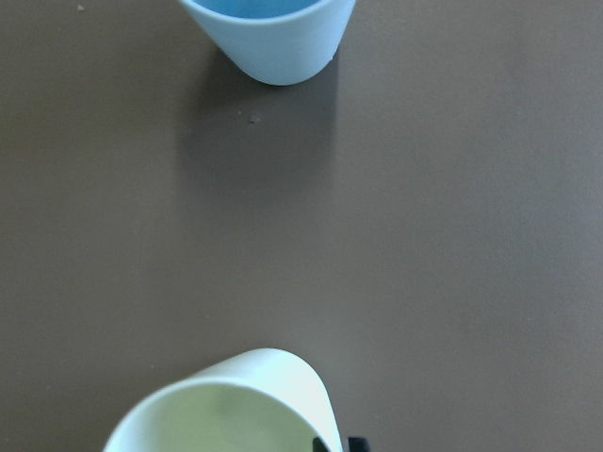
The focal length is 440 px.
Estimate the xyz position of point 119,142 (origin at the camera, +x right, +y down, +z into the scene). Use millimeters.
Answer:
(-91, -41, 216)

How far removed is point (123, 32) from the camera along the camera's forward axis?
21.8cm

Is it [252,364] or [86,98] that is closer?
[252,364]

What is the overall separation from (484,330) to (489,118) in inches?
3.97

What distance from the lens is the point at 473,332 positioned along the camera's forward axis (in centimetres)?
20.4

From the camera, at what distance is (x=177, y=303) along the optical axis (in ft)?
0.69

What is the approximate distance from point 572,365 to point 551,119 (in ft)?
0.38

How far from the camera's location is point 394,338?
0.21 m

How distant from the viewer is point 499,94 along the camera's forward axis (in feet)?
0.68

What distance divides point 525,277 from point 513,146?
0.06 m

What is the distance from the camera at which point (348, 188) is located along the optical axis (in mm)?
210

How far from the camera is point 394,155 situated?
20.9cm

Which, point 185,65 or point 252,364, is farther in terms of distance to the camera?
point 185,65

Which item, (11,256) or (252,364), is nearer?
(252,364)

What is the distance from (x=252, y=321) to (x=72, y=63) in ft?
0.52

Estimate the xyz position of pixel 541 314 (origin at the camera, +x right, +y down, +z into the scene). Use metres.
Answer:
(0.111, 0.042, 0.203)

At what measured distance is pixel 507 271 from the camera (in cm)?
20.5

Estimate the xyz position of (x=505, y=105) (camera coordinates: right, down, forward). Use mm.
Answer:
(97, -57, 208)

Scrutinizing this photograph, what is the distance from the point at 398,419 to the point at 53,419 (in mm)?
167

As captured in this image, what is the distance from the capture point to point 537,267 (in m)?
0.20

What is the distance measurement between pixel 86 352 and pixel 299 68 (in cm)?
16.8
